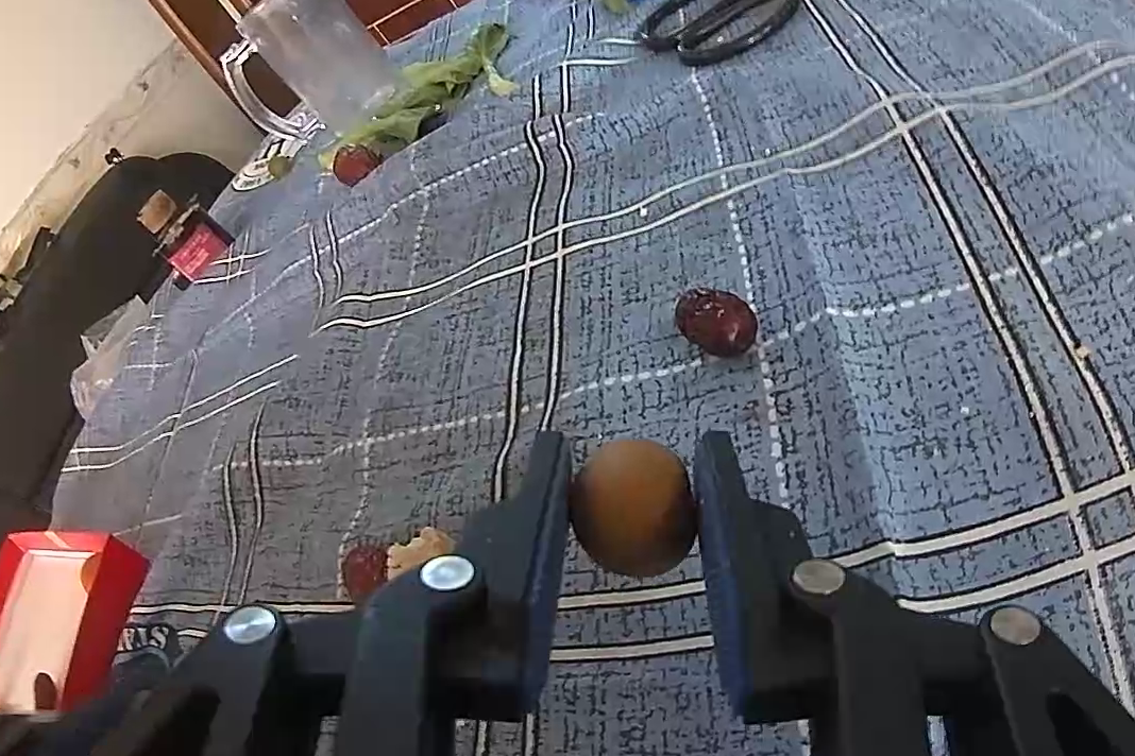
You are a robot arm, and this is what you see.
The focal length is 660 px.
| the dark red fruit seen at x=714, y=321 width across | 0.02 meters. |
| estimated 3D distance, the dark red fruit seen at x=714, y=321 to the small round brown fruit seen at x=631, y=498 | 0.08 meters. |
